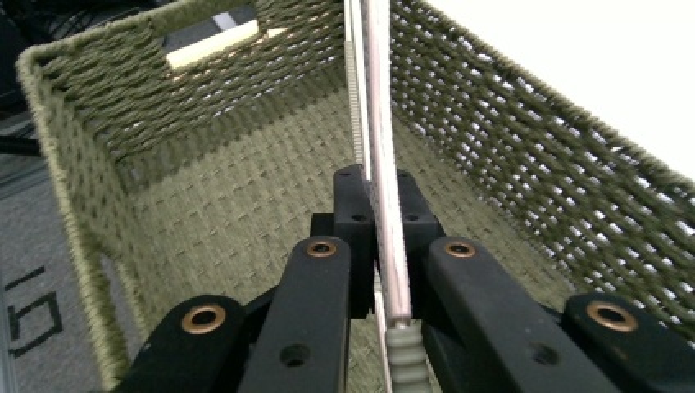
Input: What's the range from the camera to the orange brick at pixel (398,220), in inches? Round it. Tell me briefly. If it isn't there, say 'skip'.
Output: skip
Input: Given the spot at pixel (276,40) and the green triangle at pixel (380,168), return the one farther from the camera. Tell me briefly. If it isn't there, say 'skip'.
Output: skip
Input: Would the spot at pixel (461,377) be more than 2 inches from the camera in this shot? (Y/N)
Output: Y.
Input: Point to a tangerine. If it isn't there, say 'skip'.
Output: skip
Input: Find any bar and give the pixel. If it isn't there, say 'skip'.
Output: (377,123)
